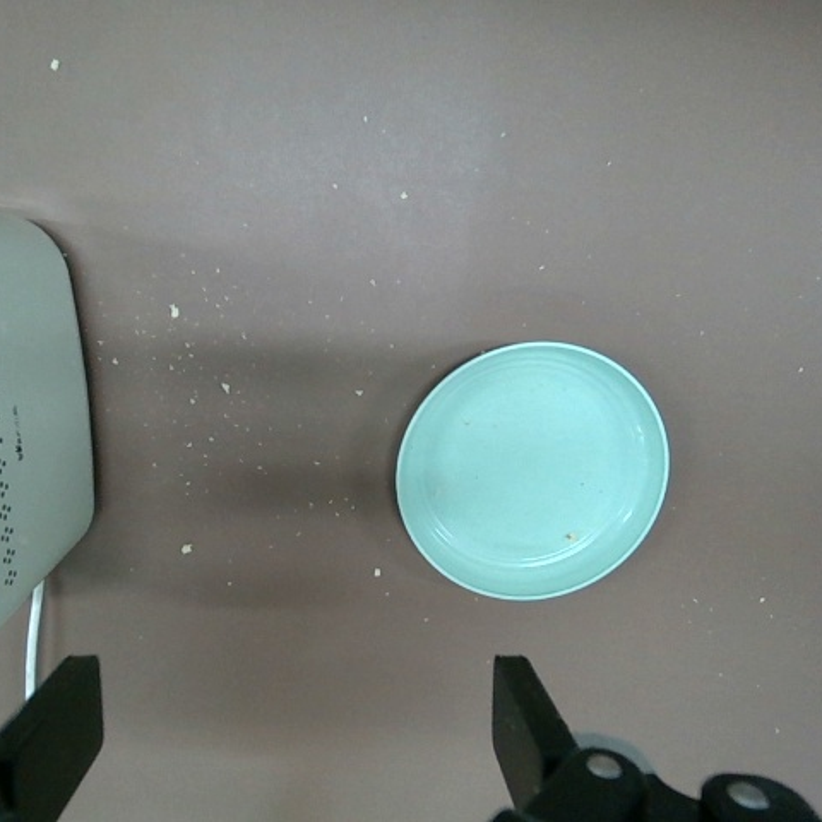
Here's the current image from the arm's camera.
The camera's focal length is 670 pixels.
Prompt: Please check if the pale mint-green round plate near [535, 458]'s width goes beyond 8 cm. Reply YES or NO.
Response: YES

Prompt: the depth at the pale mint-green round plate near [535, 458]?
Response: 19.7 in

